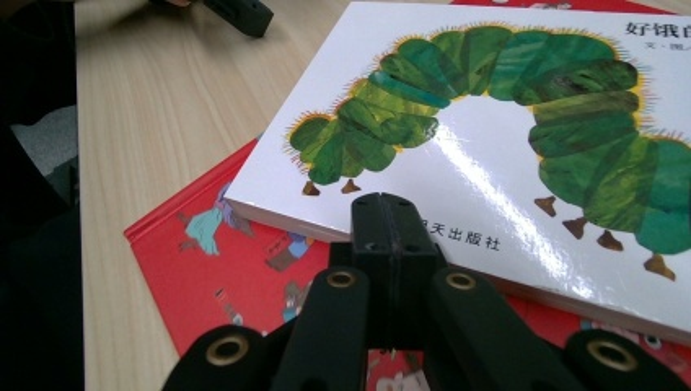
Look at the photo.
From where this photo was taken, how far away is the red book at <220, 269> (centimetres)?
13.1

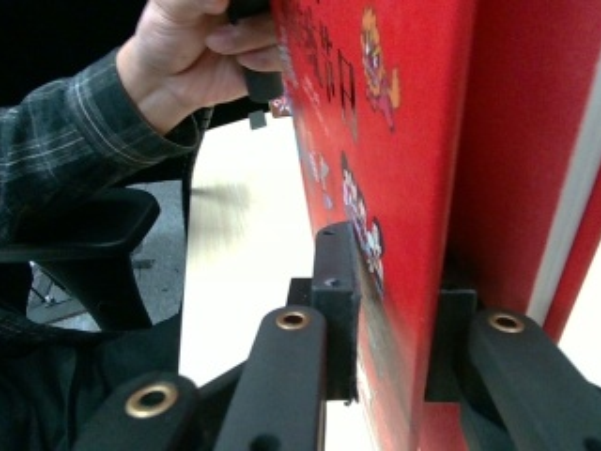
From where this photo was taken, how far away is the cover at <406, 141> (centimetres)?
5.8

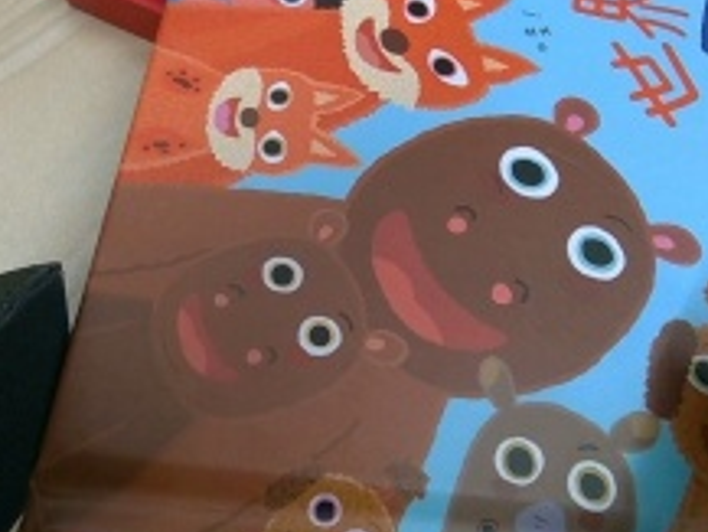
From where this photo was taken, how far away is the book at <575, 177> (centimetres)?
10.2

